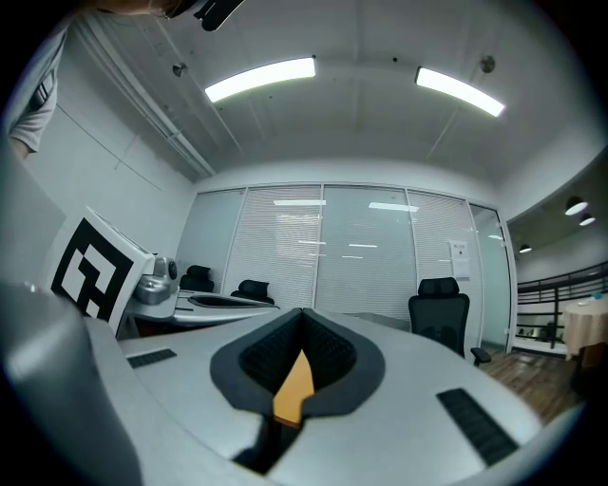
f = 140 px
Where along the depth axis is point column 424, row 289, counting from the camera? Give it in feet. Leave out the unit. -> 3.2
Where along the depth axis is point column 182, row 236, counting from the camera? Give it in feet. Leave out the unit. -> 6.1
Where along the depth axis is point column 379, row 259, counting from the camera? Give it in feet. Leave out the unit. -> 4.5
